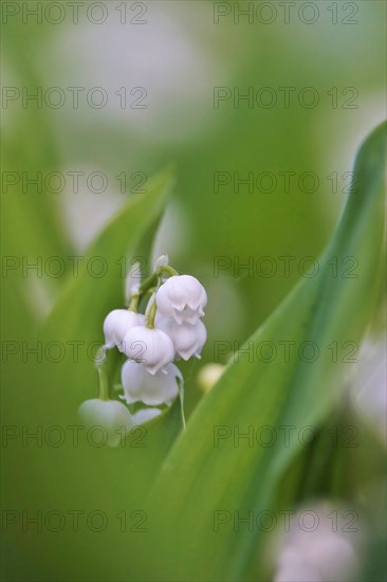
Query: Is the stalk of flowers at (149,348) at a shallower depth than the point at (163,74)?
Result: Yes.
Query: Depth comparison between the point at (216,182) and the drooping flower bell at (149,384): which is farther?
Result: The point at (216,182).
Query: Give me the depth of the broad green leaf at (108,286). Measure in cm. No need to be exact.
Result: 14 cm.
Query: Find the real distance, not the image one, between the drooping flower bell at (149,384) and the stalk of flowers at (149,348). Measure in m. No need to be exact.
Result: 0.01 m.
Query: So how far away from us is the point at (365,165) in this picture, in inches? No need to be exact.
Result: 5 in.
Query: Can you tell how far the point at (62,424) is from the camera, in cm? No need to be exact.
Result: 14 cm.
